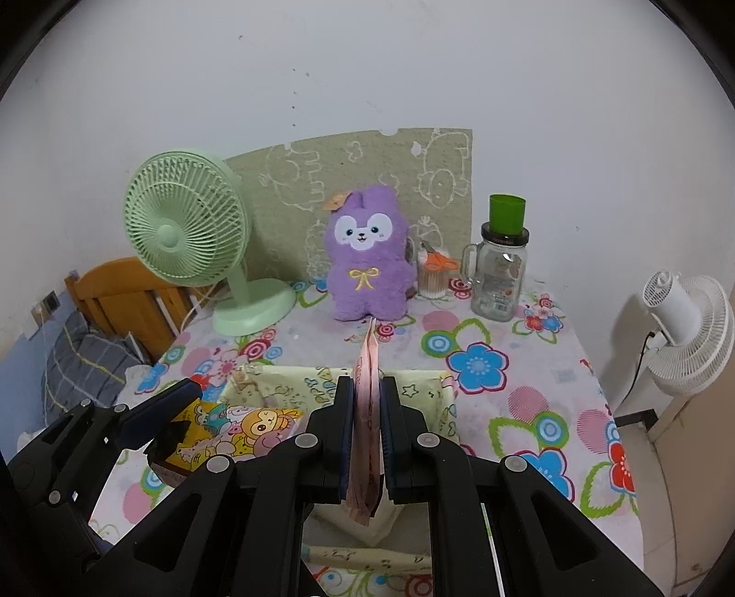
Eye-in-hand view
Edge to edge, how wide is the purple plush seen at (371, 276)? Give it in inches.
4.7 inches
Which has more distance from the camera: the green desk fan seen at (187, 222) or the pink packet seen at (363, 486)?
the green desk fan
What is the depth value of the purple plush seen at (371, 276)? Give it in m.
0.420 metres
